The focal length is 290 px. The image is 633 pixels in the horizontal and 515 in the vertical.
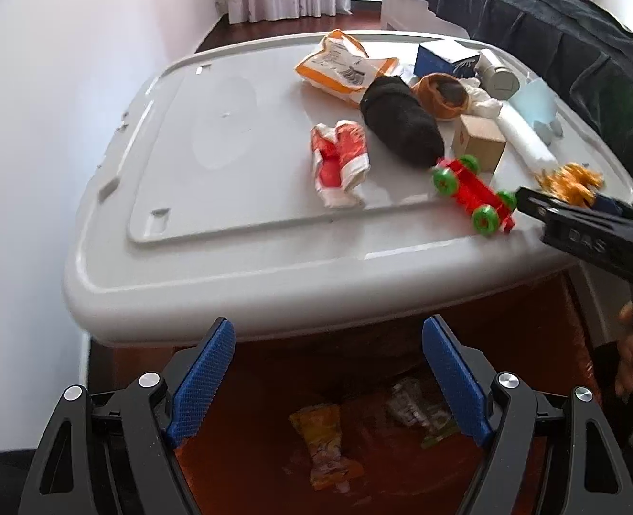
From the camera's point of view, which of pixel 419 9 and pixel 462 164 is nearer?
pixel 462 164

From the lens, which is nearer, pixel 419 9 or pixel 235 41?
pixel 419 9

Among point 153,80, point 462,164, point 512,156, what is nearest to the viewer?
point 462,164

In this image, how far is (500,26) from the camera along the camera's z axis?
401 millimetres

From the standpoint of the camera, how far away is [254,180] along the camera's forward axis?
0.727ft

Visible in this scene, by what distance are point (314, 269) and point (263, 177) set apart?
0.312 ft

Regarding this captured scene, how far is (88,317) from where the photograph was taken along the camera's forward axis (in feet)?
0.535

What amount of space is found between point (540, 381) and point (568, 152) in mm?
268

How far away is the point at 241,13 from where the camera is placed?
1.376m

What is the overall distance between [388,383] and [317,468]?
178 mm

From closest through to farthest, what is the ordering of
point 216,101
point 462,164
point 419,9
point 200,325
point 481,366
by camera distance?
1. point 481,366
2. point 200,325
3. point 462,164
4. point 216,101
5. point 419,9

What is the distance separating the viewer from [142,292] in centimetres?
16.9

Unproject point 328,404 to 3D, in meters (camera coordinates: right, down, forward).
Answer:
(0.016, 0.215, 0.392)

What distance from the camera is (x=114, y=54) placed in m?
0.487

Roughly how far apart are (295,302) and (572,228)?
6.38 inches

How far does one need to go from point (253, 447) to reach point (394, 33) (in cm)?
70.6

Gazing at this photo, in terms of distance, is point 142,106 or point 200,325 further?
point 142,106

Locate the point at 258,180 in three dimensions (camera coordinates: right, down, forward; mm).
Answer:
(-46, -59, 222)

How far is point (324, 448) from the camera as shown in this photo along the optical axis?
356 millimetres

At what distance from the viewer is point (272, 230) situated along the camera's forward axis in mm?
199

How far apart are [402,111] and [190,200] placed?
0.178m

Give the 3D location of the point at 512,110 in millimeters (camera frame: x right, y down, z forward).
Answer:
(218, -163, 244)

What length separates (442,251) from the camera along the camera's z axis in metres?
0.174
